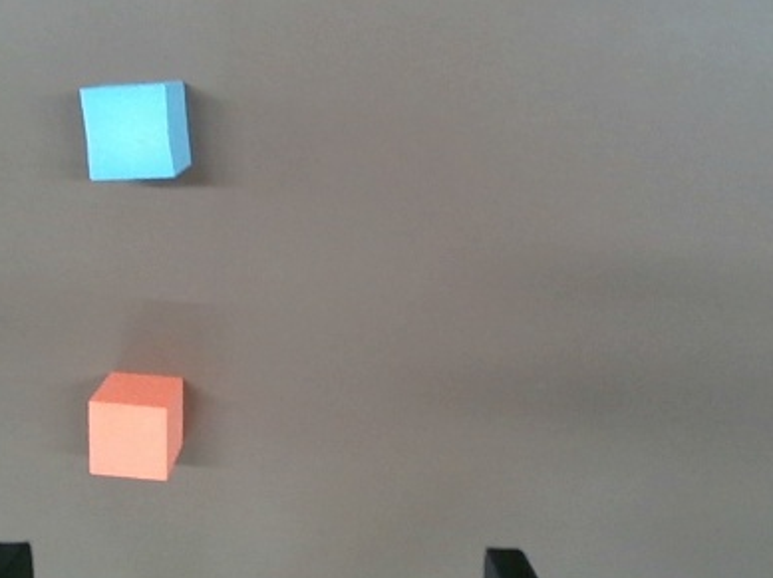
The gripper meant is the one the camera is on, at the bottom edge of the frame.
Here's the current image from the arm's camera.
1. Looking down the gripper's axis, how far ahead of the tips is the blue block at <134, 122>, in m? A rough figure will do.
roughly 0.37 metres
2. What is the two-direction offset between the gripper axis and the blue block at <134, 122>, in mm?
109 millimetres to the left, 128 millimetres up
